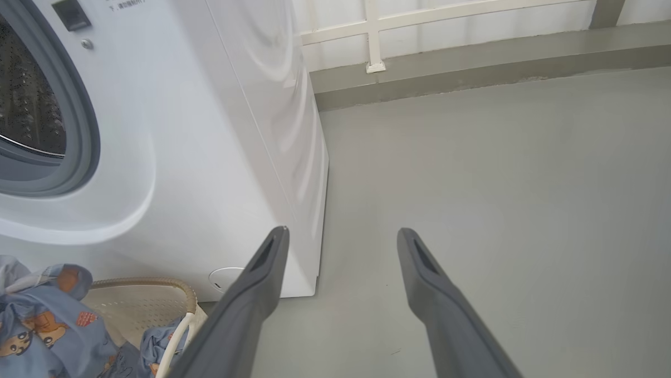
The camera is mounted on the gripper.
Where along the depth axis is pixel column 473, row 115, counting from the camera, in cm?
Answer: 78.8
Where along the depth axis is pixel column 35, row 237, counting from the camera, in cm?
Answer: 37.7
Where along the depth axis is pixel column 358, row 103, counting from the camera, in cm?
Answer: 96.5
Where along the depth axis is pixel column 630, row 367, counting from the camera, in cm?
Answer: 31.2
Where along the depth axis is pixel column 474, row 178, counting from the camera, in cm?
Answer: 60.5
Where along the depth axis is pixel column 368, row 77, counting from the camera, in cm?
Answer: 95.6
